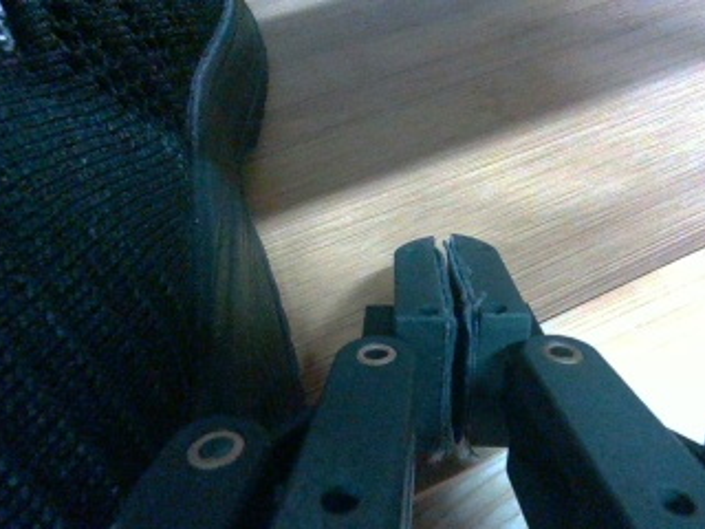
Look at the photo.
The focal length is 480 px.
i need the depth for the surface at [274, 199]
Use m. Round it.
0.14 metres
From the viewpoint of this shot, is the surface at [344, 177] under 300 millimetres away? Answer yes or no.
Yes
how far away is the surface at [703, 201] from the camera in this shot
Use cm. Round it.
12 centimetres
